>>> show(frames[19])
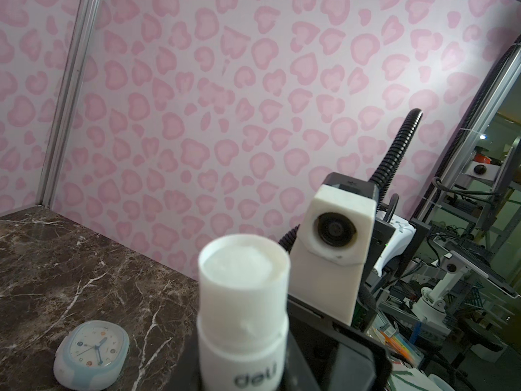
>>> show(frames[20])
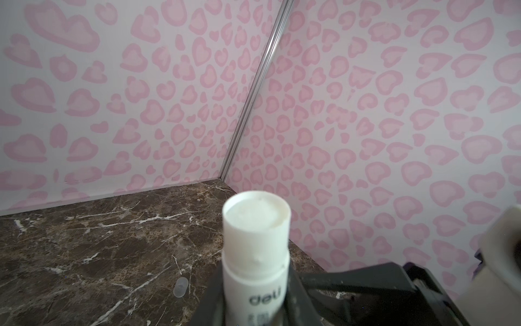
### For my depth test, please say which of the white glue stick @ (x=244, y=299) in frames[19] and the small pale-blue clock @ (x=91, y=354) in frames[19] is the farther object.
The small pale-blue clock.

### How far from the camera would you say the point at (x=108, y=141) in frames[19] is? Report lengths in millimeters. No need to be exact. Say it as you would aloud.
Six hundred eighty-eight millimetres.

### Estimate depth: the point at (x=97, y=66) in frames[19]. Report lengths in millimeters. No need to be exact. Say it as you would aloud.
Six hundred forty-seven millimetres.

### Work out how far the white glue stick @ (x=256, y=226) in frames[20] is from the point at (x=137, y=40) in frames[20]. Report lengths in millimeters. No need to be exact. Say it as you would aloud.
Five hundred sixty-nine millimetres.

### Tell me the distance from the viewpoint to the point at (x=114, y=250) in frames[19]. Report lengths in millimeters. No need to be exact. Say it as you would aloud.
Six hundred forty millimetres.

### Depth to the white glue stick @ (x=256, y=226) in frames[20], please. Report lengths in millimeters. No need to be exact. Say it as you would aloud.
Fifty-seven millimetres.

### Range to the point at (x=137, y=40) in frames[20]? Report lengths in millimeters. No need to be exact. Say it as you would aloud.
Four hundred forty-eight millimetres.

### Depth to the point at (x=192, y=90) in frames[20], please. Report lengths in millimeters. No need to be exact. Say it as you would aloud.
Six hundred eighteen millimetres.

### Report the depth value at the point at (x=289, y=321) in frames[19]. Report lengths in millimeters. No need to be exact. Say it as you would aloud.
One hundred forty-three millimetres.

